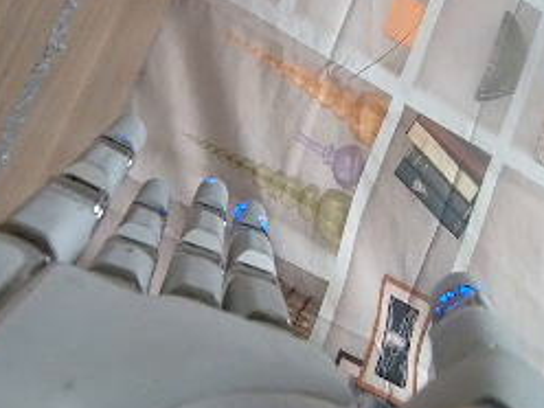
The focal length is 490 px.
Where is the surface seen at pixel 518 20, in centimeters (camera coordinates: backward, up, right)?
(-58.3, 20.3, 29.4)

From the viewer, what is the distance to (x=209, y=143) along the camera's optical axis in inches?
20.43

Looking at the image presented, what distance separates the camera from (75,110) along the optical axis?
34.5 cm

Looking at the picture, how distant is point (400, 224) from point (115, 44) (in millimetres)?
350

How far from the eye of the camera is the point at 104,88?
0.39 metres

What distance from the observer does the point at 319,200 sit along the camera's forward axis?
0.53 m

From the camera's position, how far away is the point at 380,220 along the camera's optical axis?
0.55 m

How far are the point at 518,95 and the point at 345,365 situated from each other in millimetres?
353

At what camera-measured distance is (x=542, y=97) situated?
23.15 inches

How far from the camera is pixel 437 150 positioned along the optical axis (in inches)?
22.15

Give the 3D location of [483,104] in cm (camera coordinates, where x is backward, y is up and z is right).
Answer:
(-57.3, 10.9, 24.6)

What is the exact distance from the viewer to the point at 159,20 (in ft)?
1.62

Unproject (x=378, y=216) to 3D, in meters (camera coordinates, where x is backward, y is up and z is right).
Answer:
(-0.552, -0.011, 0.118)

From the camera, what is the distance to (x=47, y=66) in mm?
260

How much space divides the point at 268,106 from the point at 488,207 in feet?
0.91
